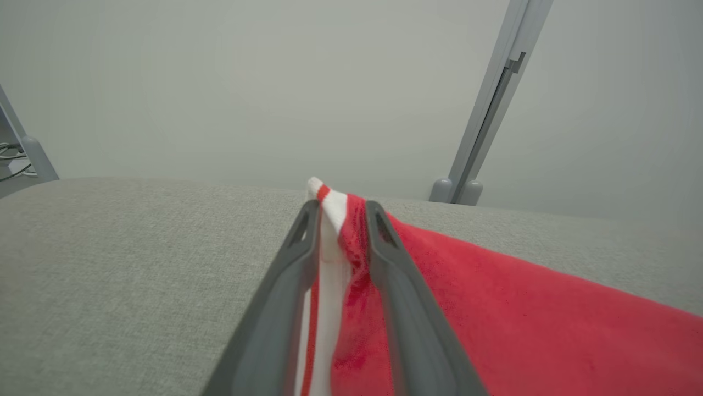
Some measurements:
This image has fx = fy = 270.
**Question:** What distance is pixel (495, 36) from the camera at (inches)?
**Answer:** Close to 17.4 inches.

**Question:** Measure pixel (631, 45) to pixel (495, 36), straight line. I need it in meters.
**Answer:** My estimate is 0.246 meters.

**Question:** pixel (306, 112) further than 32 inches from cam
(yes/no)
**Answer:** No.

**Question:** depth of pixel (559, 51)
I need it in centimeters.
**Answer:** That's 45.5 centimeters.

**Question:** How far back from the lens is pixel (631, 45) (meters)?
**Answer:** Estimated at 0.437 meters.

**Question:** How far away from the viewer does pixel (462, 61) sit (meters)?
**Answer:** I'd say 0.468 meters.

